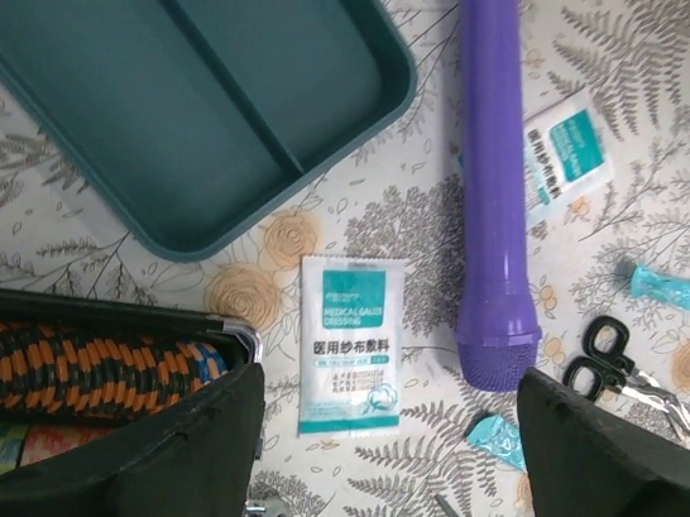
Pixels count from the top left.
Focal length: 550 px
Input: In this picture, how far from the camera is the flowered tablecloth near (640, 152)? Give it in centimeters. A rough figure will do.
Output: 35 cm.
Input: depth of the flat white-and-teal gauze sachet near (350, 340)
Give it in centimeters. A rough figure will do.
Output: 30 cm.
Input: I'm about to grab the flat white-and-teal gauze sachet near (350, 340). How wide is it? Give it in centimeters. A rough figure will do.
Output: 6 cm.
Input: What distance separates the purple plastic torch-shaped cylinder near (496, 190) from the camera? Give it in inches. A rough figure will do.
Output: 11 in.
